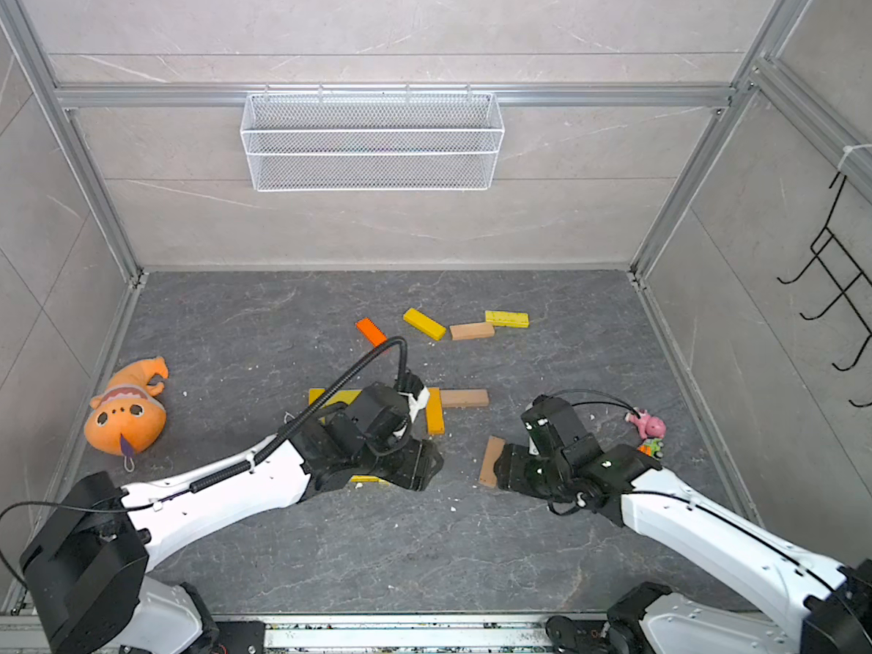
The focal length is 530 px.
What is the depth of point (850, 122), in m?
0.75
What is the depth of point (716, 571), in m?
0.51
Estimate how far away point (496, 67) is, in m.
0.91
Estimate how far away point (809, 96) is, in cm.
79.7
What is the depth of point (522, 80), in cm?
93.4
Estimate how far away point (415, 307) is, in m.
1.16
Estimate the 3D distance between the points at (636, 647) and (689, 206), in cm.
85.0
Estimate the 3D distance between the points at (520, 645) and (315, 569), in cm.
31.5
